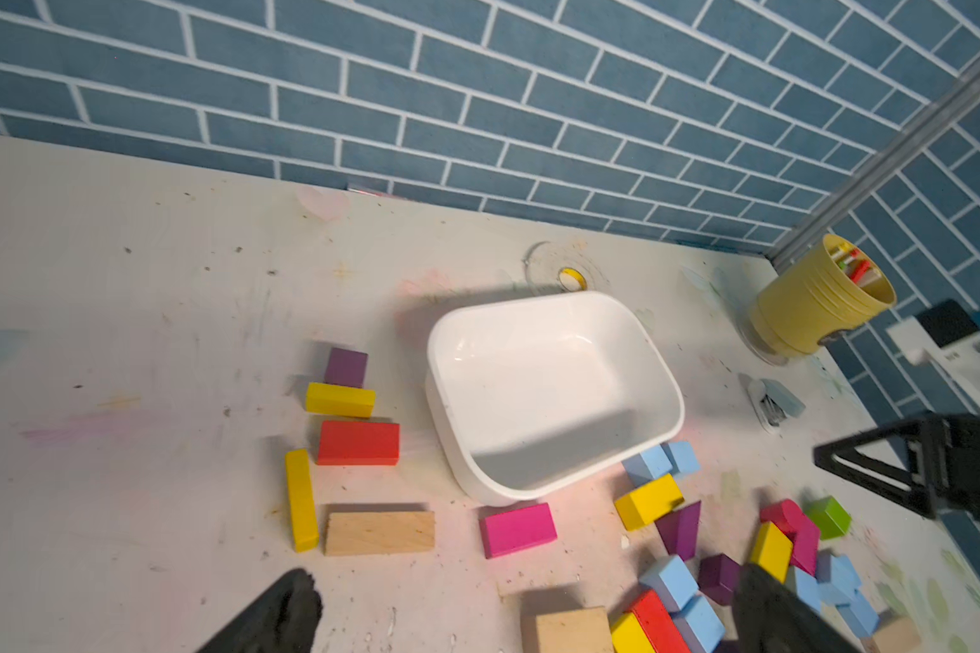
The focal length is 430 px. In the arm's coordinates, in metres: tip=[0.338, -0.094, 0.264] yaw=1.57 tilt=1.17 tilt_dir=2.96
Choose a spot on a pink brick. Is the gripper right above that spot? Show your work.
Pink brick: pixel (517, 530)
Going straight down, the gripper lands at: (370, 649)
Error right in the picture ~ 0.097 m
Error up in the picture ~ 0.074 m
Picture right, in the arm's axes = (cos(yaw), sin(yaw)) = (cos(1.57), sin(1.57)) = (0.001, 1.000)
Picture up, in the arm's axes = (-sin(yaw), cos(yaw)) = (-1.000, 0.001)
Move = error right * picture right + error up * picture up = 0.097 * (0.001, 1.000) + 0.074 * (-1.000, 0.001) = (-0.074, 0.097) m
Goal = tip + move = (0.338, -0.094) + (-0.074, 0.097) = (0.264, 0.003) m
Length of the move = sqrt((-0.074)**2 + 0.097**2) = 0.122 m
Lined up (within 0.02 m)? 0.122 >= 0.02, so no
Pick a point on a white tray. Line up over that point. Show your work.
White tray: pixel (555, 395)
Going straight down, the gripper lands at: (370, 649)
Error right in the picture ~ 0.144 m
Error up in the picture ~ 0.204 m
Picture right, in the arm's axes = (cos(yaw), sin(yaw)) = (cos(1.57), sin(1.57)) = (0.001, 1.000)
Picture up, in the arm's axes = (-sin(yaw), cos(yaw)) = (-1.000, 0.001)
Move = error right * picture right + error up * picture up = 0.144 * (0.001, 1.000) + 0.204 * (-1.000, 0.001) = (-0.204, 0.144) m
Goal = tip + move = (0.338, -0.094) + (-0.204, 0.144) = (0.134, 0.050) m
Length of the move = sqrt((-0.204)**2 + 0.144**2) = 0.250 m
Lined up already (within 0.02 m)? 0.250 >= 0.02, so no
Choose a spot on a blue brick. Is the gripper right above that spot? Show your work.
Blue brick: pixel (309, 18)
Going straight down, the gripper lands at: (370, 649)
Error right in the picture ~ -0.155 m
Error up in the picture ~ 0.409 m
Picture right, in the arm's axes = (cos(yaw), sin(yaw)) = (cos(1.57), sin(1.57)) = (0.001, 1.000)
Picture up, in the arm's axes = (-sin(yaw), cos(yaw)) = (-1.000, 0.001)
Move = error right * picture right + error up * picture up = -0.155 * (0.001, 1.000) + 0.409 * (-1.000, 0.001) = (-0.409, -0.155) m
Goal = tip + move = (0.338, -0.094) + (-0.409, -0.155) = (-0.071, -0.249) m
Length of the move = sqrt((-0.409)**2 + (-0.155)**2) = 0.437 m
Lined up (within 0.02 m)? 0.437 >= 0.02, so no
